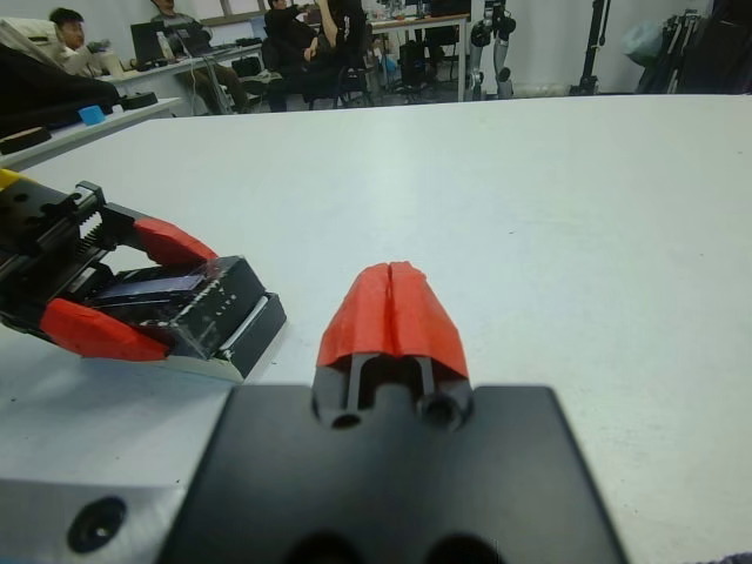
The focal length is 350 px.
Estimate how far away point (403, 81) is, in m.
3.124
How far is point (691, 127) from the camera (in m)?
0.401
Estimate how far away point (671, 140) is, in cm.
37.4
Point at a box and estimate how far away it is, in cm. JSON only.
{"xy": [241, 340], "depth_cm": 17.6}
